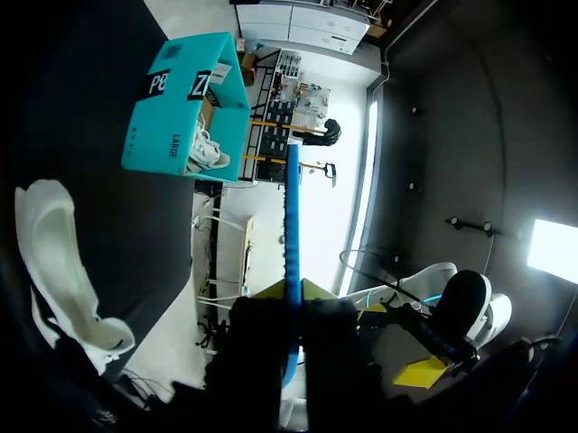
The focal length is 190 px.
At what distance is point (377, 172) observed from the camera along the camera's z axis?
9.742 ft

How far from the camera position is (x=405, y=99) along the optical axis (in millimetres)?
2833

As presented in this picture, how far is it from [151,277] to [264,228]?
284.4cm

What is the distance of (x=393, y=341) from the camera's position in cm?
254.0

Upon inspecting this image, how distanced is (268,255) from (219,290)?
4.090 feet

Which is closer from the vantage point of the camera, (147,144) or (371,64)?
(147,144)

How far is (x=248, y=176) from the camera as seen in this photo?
3.00 metres

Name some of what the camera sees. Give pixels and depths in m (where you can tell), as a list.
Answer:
- shoe (54, 262)
- shoebox (176, 118): 0.231 m
- insole (291, 217)

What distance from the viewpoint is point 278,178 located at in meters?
2.70

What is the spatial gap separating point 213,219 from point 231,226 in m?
0.36

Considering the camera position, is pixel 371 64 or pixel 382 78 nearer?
pixel 371 64

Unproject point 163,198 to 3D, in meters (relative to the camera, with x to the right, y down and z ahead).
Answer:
(-0.339, -0.036, 0.410)

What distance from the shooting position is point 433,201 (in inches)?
94.85

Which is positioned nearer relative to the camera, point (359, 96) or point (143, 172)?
point (143, 172)

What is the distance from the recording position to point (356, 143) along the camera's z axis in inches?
128.32

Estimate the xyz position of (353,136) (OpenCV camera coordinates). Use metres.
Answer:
(1.125, -1.409, 3.238)

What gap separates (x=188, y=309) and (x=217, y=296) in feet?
3.96

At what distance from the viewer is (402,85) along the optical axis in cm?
274.3
